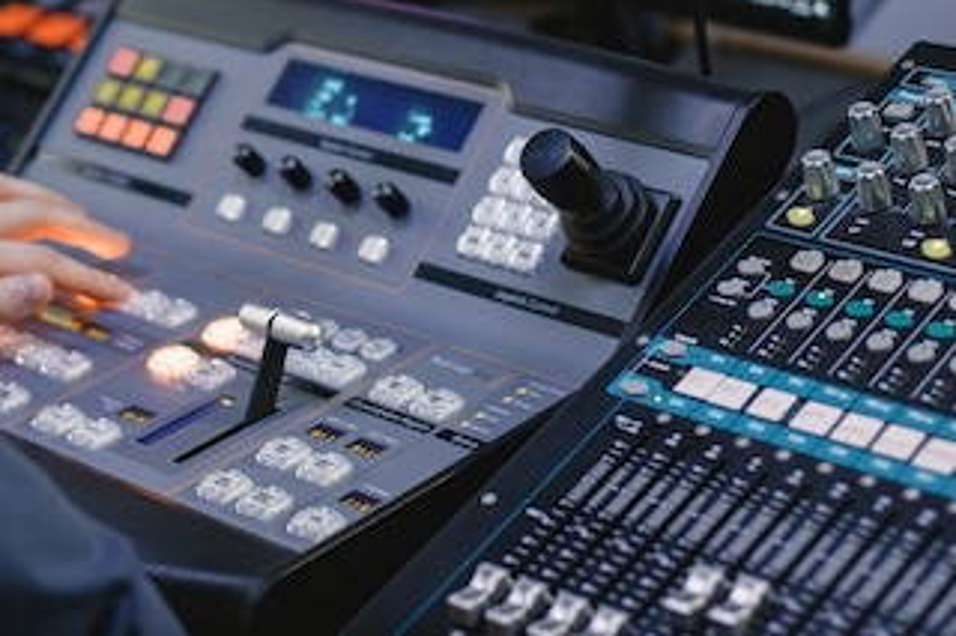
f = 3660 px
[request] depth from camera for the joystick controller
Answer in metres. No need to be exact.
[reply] Approx. 1.6 m
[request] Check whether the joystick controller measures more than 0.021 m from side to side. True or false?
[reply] True
